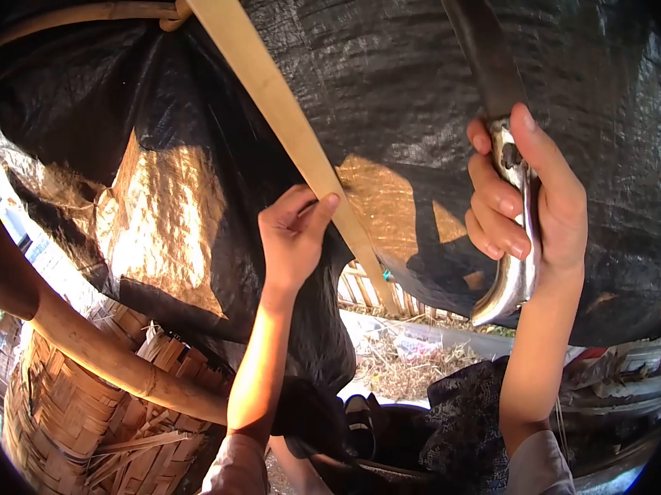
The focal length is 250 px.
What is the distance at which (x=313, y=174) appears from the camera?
0.229 m

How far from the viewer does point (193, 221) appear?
45.7cm

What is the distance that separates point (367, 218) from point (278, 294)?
0.428 meters

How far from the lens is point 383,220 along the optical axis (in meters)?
0.629

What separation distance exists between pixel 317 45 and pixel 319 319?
2.169 feet

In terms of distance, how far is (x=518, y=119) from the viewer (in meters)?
0.073

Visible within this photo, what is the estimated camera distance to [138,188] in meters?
0.413

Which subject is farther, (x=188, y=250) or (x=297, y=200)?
(x=188, y=250)

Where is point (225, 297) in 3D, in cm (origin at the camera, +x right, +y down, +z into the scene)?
(-22.5, 10.9, 50.9)

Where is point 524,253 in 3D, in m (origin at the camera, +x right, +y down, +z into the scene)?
(0.097, 0.004, 0.100)

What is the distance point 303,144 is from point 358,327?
52.62 inches

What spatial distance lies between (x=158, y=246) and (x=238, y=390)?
0.361 metres

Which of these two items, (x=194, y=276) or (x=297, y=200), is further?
(x=194, y=276)

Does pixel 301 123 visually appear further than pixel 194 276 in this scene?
No

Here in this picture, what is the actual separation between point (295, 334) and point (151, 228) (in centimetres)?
42.7

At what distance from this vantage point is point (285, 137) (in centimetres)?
18.9

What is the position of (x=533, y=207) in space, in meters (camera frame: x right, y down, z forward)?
(0.111, -0.020, 0.104)

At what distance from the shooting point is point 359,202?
61.0cm

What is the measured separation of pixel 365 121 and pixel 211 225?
0.367 m

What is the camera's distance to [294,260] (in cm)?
24.5

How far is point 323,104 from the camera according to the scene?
1.444 ft

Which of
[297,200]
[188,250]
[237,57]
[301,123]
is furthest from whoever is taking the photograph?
[188,250]

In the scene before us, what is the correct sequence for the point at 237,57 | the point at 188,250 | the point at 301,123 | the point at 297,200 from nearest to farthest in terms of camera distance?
1. the point at 237,57
2. the point at 301,123
3. the point at 297,200
4. the point at 188,250
